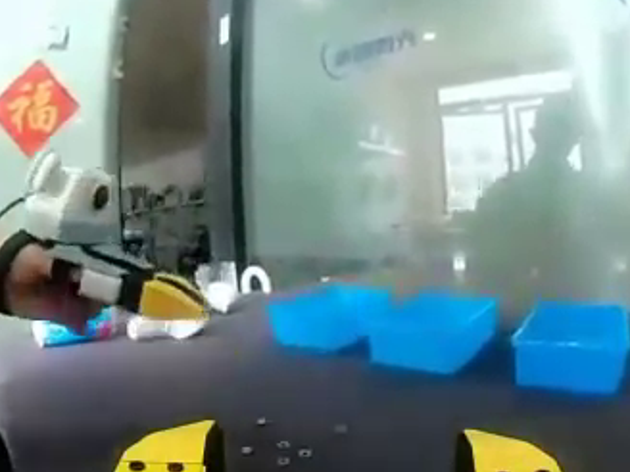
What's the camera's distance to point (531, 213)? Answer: 0.619 m
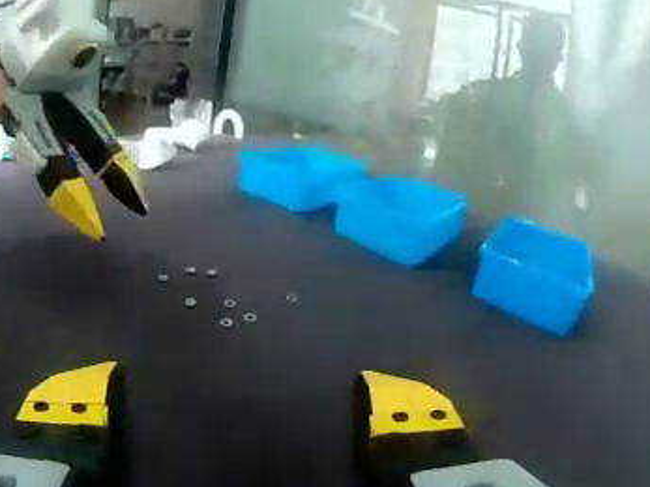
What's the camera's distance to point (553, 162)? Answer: 0.567 m
